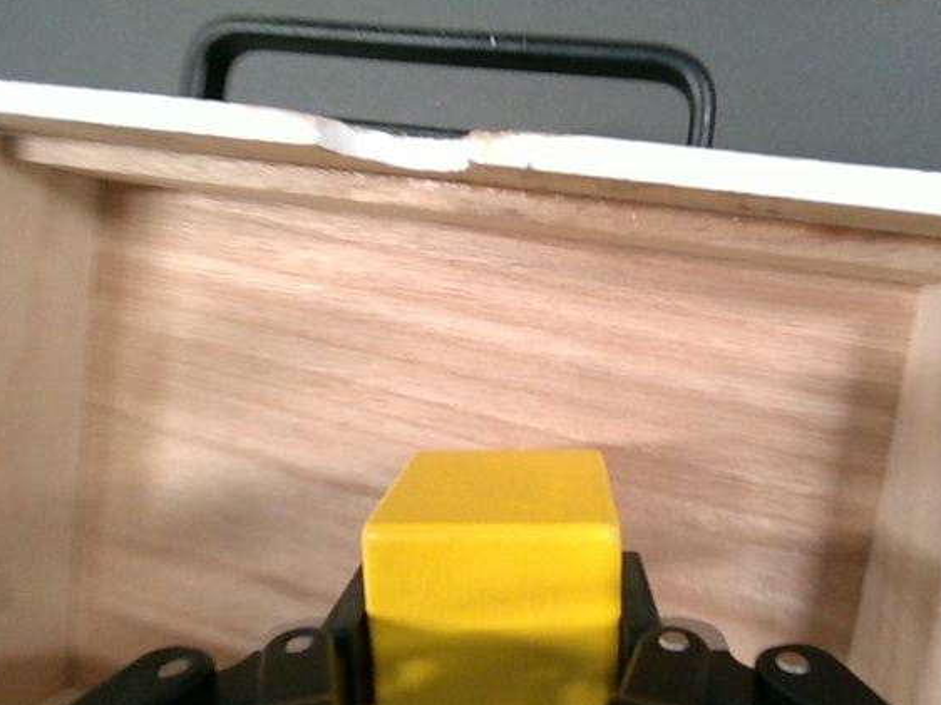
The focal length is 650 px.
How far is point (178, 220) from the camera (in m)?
0.239
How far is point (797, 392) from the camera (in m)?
0.210
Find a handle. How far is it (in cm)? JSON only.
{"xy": [228, 37], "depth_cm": 19.9}
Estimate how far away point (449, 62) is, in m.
0.199
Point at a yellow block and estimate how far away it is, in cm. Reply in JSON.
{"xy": [491, 548], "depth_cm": 11.5}
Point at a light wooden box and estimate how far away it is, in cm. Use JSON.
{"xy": [253, 305], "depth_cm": 23.8}
